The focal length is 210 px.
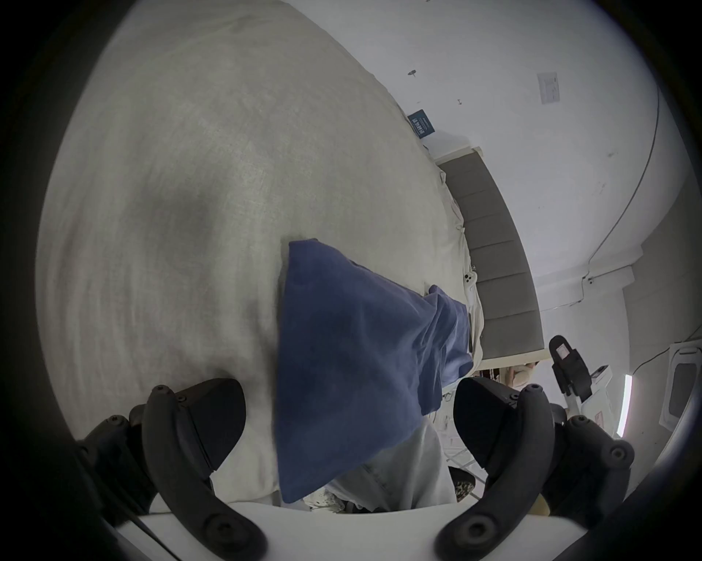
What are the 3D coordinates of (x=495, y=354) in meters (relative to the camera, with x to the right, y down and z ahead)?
(0.581, 0.293, 0.670)

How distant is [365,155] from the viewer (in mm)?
252

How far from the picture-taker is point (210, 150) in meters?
0.09

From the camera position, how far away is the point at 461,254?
0.75 metres

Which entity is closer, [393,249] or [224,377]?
[224,377]

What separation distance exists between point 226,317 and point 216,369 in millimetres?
25

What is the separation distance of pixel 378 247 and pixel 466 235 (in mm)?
848

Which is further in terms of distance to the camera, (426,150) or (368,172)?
(426,150)

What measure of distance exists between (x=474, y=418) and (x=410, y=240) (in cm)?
28.2

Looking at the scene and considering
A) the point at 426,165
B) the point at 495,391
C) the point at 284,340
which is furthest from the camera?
the point at 426,165

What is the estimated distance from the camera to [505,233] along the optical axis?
754 mm

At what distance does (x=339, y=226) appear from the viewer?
172 mm

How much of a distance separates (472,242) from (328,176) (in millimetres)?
893

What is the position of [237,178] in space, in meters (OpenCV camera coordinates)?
(-0.067, -0.060, 0.100)

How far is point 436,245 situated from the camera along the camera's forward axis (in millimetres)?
460

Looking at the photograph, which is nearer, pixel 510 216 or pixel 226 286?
pixel 226 286

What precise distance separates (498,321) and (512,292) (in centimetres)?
13.7

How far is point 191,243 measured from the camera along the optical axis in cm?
7.6

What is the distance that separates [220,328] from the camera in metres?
0.08

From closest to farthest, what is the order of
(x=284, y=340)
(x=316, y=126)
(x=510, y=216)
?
(x=284, y=340) < (x=316, y=126) < (x=510, y=216)

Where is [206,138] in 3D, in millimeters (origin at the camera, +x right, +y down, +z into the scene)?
(-85, -84, 82)

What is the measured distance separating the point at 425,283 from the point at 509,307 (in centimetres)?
62.2

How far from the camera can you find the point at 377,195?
0.25 m
